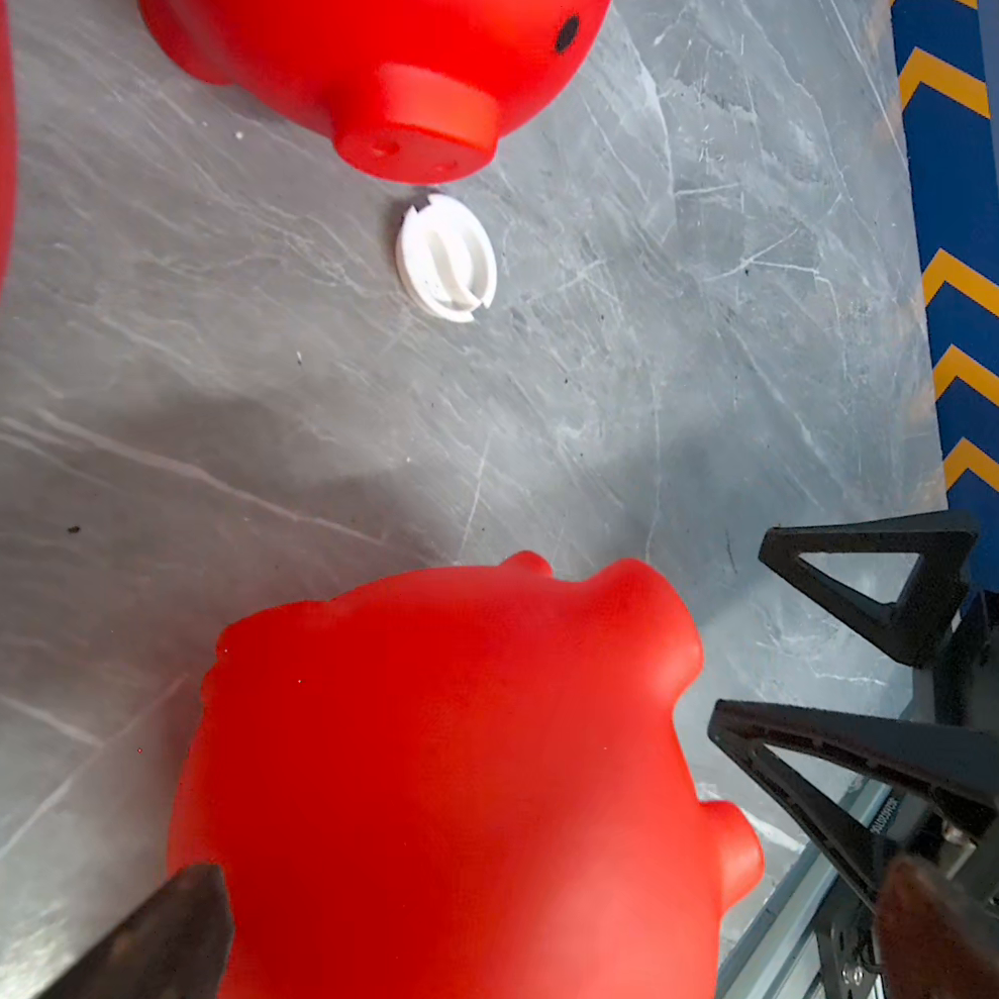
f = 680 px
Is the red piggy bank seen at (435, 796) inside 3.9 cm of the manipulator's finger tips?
Yes
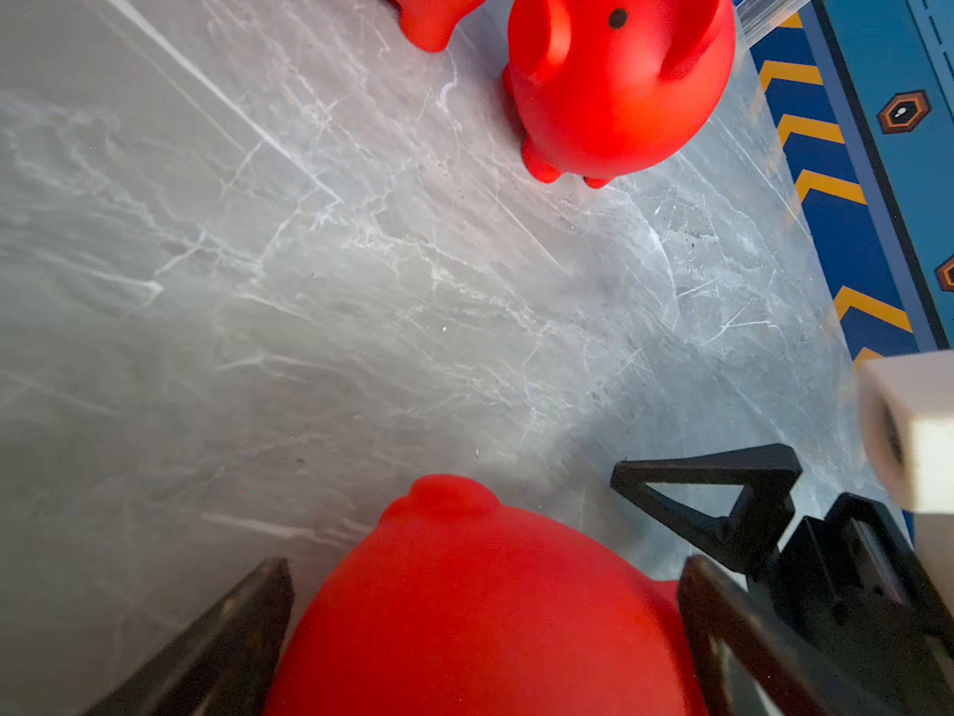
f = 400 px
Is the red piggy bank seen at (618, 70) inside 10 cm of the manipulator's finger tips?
No
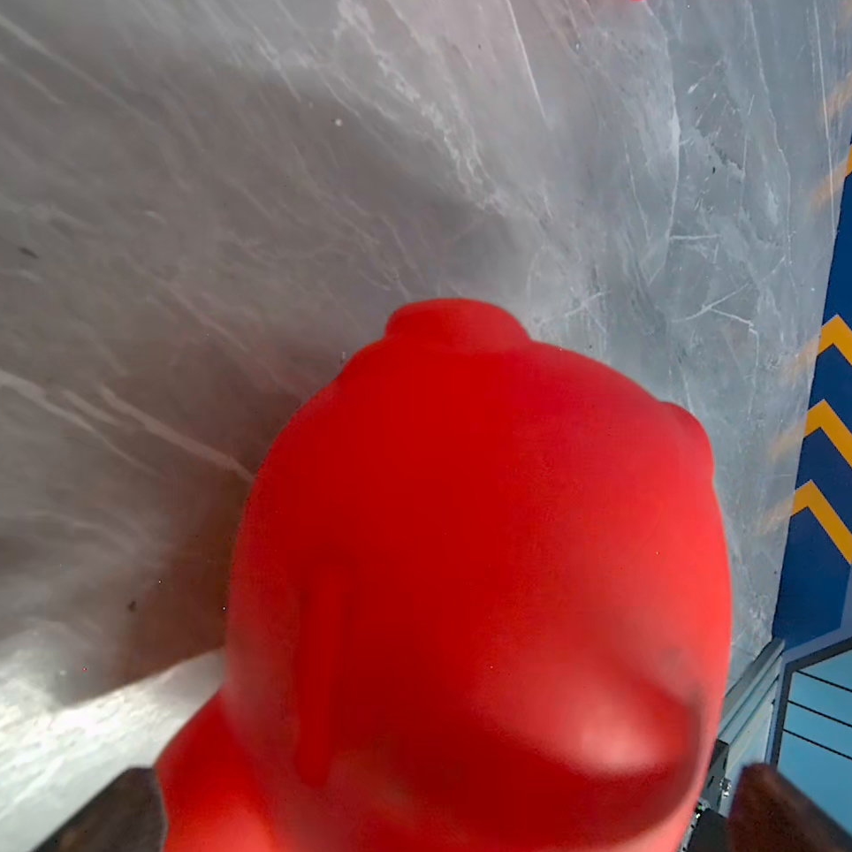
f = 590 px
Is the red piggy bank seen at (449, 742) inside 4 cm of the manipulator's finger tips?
Yes
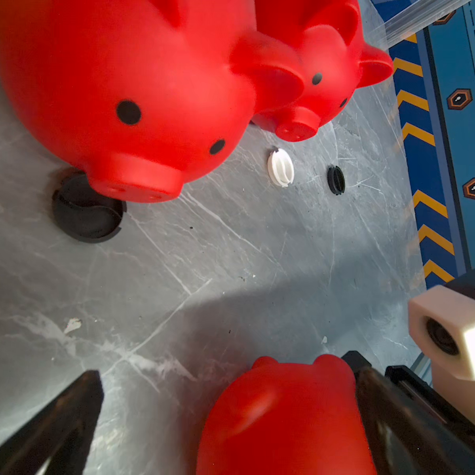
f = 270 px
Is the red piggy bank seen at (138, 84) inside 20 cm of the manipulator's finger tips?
Yes
